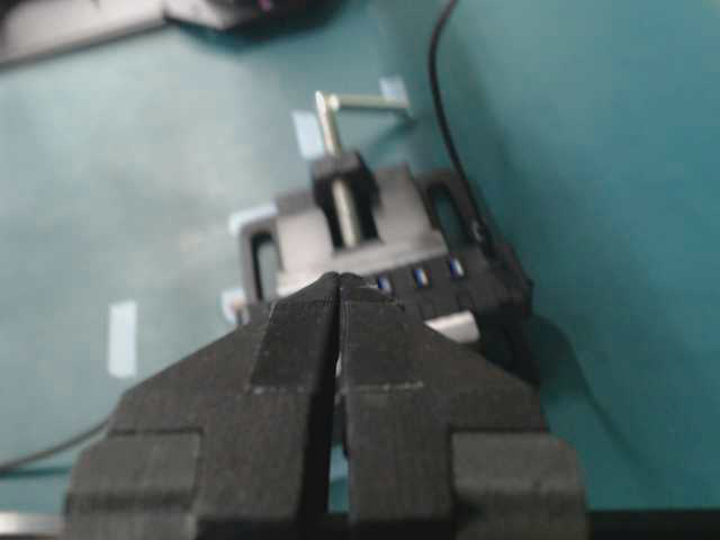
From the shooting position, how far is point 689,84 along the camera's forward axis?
0.54 metres

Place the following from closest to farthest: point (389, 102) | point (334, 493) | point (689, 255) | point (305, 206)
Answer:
point (334, 493) → point (689, 255) → point (305, 206) → point (389, 102)

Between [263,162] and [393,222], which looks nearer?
[393,222]

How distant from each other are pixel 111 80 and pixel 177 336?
30.2 cm

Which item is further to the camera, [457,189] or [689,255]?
[457,189]

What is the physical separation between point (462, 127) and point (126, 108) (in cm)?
29.3

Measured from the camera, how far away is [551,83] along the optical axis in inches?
22.39

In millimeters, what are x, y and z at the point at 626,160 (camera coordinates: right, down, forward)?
(189, -83, 510)

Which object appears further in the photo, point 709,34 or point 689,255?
point 709,34

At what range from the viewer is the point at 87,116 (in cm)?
63.9

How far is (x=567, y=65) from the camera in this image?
57.6 cm

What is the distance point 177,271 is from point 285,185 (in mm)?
103

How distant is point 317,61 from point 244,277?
0.23 m

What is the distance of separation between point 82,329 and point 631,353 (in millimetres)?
354

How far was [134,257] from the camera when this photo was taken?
53.3 centimetres

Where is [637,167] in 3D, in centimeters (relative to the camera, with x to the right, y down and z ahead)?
(19.5, -7.7, 50.5)

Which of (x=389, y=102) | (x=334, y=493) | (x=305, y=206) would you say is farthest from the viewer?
(x=389, y=102)

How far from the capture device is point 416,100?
579mm

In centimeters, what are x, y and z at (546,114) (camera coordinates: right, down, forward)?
(14.4, -12.4, 55.2)

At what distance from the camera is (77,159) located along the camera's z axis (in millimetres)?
608

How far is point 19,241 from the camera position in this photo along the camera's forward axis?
562 millimetres

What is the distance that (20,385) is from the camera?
478 millimetres

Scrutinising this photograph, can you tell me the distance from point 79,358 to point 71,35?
1.154ft
